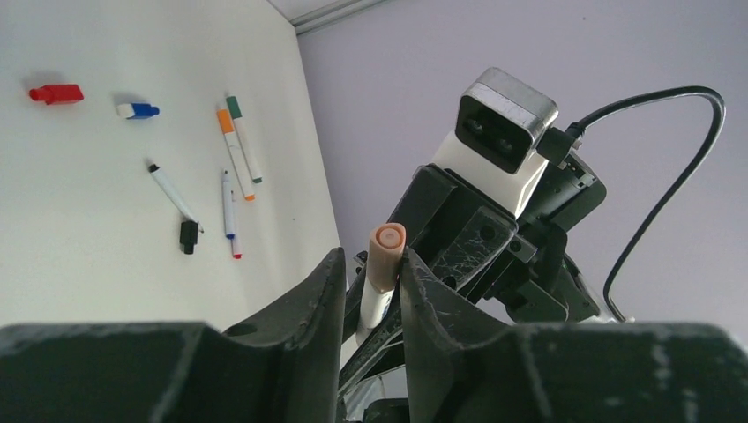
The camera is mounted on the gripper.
Compared with the black cap at <188, 233>, the jaws are further to the right in the image.
The correct sideways move for the gripper to avoid the white pen at <160, 176> is to the right.
